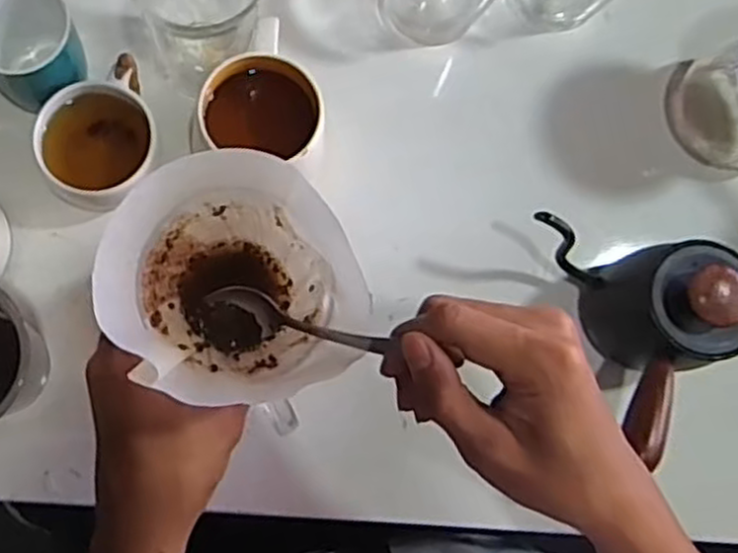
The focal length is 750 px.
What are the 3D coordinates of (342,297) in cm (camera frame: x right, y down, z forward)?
(-1.4, 0.9, 35.0)

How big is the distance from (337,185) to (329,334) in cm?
20.4

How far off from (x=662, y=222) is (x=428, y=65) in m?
0.20

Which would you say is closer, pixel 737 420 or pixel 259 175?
pixel 259 175

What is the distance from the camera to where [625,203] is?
57.8 centimetres

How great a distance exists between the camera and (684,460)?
604mm

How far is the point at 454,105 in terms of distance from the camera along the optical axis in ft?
1.84

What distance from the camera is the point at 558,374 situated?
302 mm

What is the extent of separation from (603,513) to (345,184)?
0.28m

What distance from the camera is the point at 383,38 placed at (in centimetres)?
55.5

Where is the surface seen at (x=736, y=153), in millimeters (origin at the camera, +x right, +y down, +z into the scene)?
(248, -86, 566)

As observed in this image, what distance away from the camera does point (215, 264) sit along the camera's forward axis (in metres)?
0.38

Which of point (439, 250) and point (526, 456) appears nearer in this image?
point (526, 456)

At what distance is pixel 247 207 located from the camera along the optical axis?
0.36 meters

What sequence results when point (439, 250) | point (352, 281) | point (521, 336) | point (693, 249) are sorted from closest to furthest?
point (521, 336), point (352, 281), point (693, 249), point (439, 250)

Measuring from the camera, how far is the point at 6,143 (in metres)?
0.50

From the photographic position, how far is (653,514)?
1.126 ft

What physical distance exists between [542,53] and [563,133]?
0.06 m

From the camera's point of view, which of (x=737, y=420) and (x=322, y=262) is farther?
(x=737, y=420)

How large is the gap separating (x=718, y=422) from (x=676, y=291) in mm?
181

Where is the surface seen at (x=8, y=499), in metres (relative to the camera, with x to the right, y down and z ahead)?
(-0.237, 0.147, 0.470)

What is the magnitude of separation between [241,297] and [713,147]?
1.253 ft

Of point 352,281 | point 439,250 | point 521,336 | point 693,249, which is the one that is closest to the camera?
point 521,336
